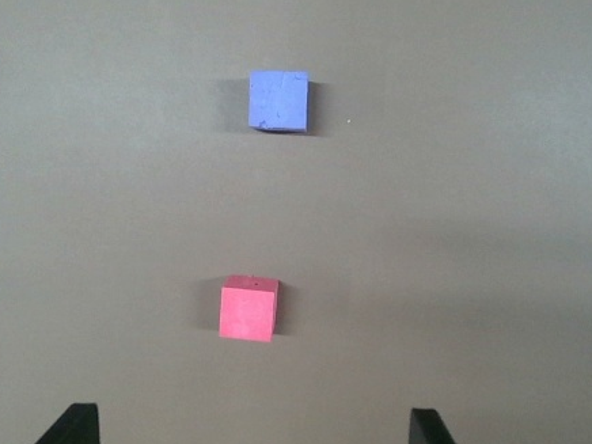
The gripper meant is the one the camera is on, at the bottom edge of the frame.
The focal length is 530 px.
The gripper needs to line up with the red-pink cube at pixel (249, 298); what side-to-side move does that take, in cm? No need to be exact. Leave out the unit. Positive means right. -3
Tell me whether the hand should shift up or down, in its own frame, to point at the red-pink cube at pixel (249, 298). down
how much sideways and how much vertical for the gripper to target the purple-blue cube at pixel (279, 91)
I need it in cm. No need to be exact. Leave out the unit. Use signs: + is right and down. [0, -18]
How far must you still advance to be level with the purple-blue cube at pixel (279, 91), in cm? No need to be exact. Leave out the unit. 41
